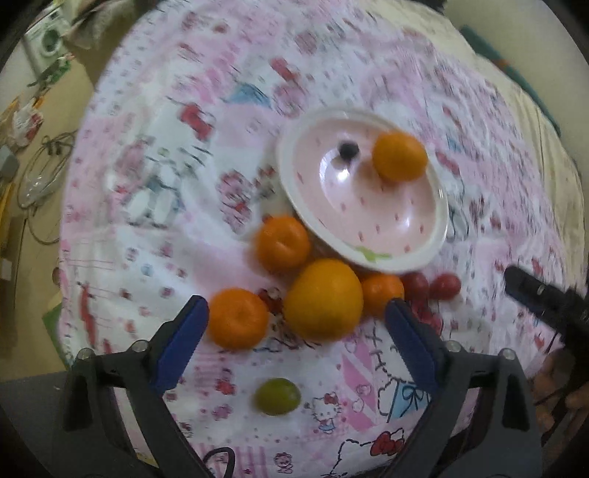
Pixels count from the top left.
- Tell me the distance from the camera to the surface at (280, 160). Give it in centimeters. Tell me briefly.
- About 18.6 centimeters.
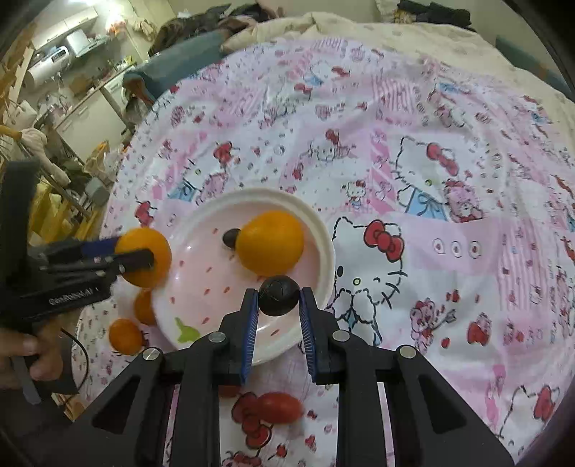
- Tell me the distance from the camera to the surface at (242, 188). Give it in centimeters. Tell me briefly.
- About 26.0 centimeters.
